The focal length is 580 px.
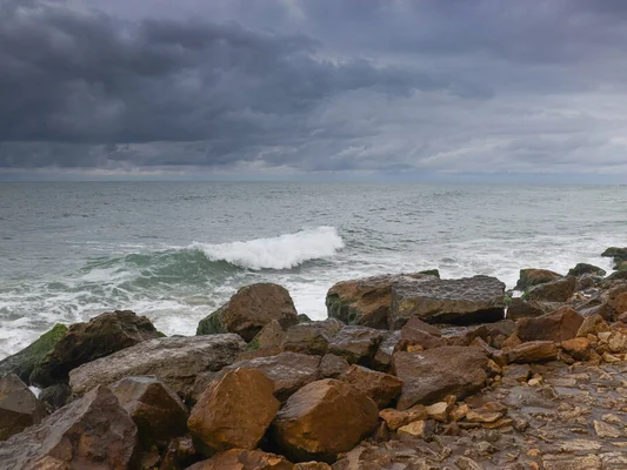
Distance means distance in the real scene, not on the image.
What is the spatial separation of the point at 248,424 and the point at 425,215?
45197 millimetres

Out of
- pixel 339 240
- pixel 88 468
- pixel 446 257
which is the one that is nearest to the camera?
pixel 88 468

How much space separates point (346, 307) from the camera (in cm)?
1063

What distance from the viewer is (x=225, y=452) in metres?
4.18

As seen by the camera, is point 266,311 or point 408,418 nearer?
point 408,418

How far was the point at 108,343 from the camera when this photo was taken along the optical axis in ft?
29.1

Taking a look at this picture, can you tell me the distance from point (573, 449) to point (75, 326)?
7230 mm

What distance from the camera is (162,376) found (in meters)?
6.40

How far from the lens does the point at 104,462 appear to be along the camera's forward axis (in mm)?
4167

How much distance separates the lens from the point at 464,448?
4317 millimetres

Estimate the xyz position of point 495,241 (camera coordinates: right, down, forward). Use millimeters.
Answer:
(9159, 328, 29111)

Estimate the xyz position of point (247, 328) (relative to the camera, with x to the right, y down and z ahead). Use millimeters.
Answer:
(-1047, 1489, 9293)

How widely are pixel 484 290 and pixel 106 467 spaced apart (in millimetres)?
6103

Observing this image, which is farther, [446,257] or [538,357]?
[446,257]

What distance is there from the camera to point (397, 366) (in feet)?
18.2

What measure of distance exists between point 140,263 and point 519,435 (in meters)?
18.2

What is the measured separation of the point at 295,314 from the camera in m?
9.88

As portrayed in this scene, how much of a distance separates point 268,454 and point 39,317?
445 inches

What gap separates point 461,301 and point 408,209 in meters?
48.2

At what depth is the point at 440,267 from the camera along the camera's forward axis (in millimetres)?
20815

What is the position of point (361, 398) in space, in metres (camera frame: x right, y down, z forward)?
(0.39, 1.31, 4.65)

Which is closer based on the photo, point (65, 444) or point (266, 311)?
point (65, 444)

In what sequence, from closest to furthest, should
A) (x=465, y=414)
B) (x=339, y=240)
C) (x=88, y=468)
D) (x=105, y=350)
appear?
(x=88, y=468)
(x=465, y=414)
(x=105, y=350)
(x=339, y=240)
